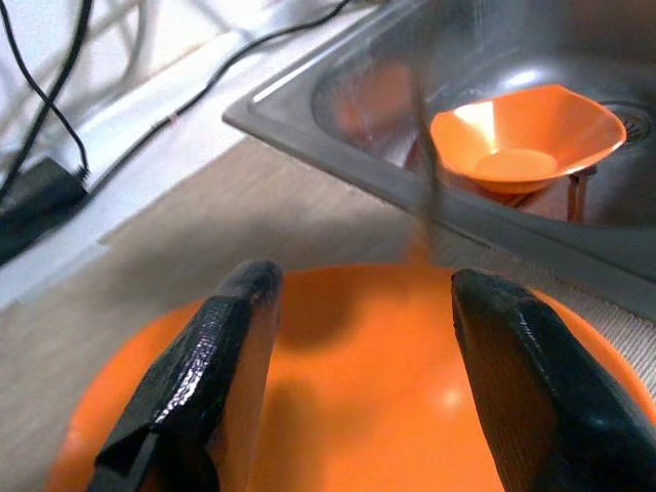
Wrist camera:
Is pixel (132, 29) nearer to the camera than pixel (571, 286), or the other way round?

Pixel (571, 286)

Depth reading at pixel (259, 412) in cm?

About 8.3 cm

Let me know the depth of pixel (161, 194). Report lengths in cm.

About 33.4 cm

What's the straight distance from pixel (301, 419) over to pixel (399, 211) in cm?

About 13.2 cm

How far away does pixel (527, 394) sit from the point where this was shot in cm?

About 6.6 cm

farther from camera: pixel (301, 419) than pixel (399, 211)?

No

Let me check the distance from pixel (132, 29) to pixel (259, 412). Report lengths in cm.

About 41.7 cm

